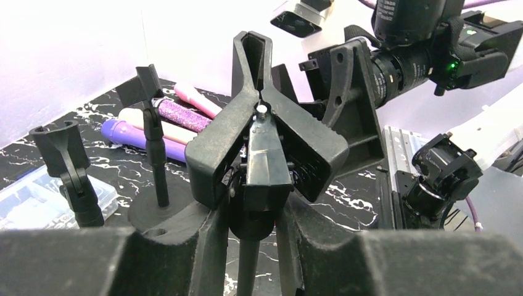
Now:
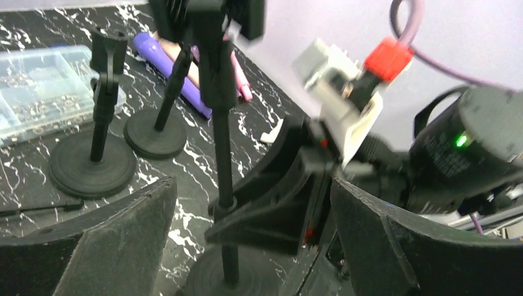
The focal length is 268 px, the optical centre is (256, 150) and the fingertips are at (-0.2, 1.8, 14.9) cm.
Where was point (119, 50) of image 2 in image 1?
[72, 140]
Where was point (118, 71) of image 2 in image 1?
[82, 165]
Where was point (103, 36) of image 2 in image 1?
[44, 133]
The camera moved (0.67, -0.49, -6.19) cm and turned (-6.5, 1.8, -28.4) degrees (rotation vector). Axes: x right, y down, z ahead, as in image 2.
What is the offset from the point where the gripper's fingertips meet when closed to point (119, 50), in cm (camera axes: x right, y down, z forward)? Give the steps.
Match in image 1: (72, 140)
Lens distortion: small
With the camera's turn undone = (72, 140) rotated by (6.5, -1.8, 28.4) degrees = (90, 16)
Disparity in y = 16 - 50 = -34 px
Pixels from centre = 16 - 150 = -134 px
Depth = (focal length × move down - pixels from centre × move ahead) / disparity = (268 × (-0.49) - (-134) × (-6.19)) / (-34) = (-131.32 - 829.46) / (-34) = -960.78 / (-34) = 28.3 cm
Right of the camera ≈ -14.7 cm
Down from the camera ≈ -10.7 cm
Offset = (right, down, depth) - fingertips = (-14.7, -10.7, 28.3) - (-0.2, 1.8, 14.9) = (-14.5, -12.5, 13.4) cm
If I closed now, would that point be between the fingertips? no
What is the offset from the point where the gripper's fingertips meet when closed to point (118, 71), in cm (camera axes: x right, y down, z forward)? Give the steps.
Match in image 1: (82, 165)
Lens distortion: small
With the camera's turn undone = (82, 165) rotated by (6.5, -1.8, 28.4) degrees = (89, 46)
Disparity in x = 89 - 118 = -29 px
Pixels from centre = 89 - 256 = -167 px
Depth = (focal length × move right - pixels from centre × move ahead) / disparity = (268 × 0.67 - (-167) × (-6.19)) / (-29) = (179.56 - 1033.73) / (-29) = -854.17 / (-29) = 29.5 cm
Right of the camera ≈ -15.4 cm
Down from the camera ≈ -8.8 cm
Offset = (right, down, depth) - fingertips = (-15.4, -8.8, 29.5) - (-0.2, 1.8, 14.9) = (-15.2, -10.6, 14.6) cm
If I closed now, would that point be between the fingertips? no
